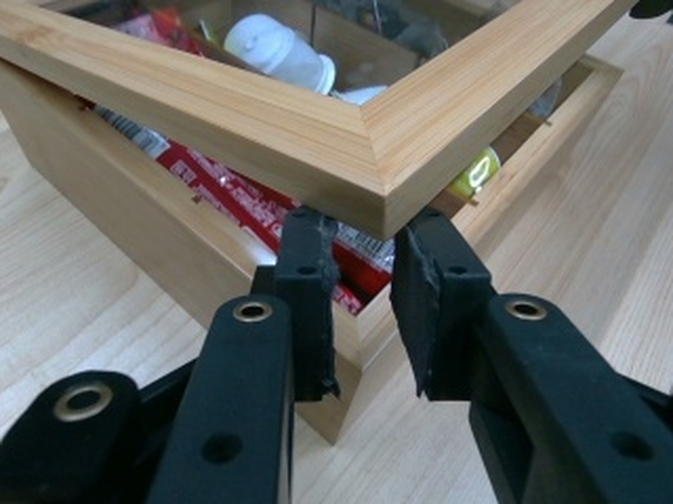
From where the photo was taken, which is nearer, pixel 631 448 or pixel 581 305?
pixel 631 448

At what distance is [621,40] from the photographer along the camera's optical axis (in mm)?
437

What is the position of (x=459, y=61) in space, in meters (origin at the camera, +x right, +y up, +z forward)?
(0.033, 0.051, 0.121)

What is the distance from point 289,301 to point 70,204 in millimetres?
215

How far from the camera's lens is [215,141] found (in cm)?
10.6

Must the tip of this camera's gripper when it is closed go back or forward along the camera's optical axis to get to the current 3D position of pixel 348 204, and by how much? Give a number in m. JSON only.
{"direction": "back", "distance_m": 0.021}

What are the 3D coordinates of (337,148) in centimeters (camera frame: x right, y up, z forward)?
(0.0, 2.1, 9.4)

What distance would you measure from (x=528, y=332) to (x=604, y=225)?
0.248 m

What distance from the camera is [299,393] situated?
3.31 inches

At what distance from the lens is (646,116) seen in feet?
1.176

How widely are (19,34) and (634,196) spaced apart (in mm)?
337

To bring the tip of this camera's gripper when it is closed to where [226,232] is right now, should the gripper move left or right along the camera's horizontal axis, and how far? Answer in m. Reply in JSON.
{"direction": "left", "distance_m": 0.044}

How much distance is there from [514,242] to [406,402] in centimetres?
11.8

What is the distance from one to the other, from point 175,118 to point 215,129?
1.7 centimetres

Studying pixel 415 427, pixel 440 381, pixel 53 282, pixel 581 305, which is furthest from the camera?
pixel 581 305

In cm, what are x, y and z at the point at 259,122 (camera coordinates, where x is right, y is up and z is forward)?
(-1.7, 2.9, 10.1)

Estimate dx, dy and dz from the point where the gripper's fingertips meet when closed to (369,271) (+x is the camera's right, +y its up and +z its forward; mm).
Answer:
(4, -6, 65)

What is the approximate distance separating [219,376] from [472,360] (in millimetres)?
46

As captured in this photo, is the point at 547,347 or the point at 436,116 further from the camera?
the point at 436,116

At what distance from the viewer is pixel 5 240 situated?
22.3 cm

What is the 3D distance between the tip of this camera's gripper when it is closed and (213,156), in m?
0.046

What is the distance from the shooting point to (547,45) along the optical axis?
131mm

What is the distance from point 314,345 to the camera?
0.081 meters

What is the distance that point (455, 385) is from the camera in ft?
0.281

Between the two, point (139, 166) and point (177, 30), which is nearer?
point (139, 166)

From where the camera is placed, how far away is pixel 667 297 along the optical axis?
0.248 metres

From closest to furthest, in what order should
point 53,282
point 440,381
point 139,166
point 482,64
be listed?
point 440,381
point 482,64
point 139,166
point 53,282
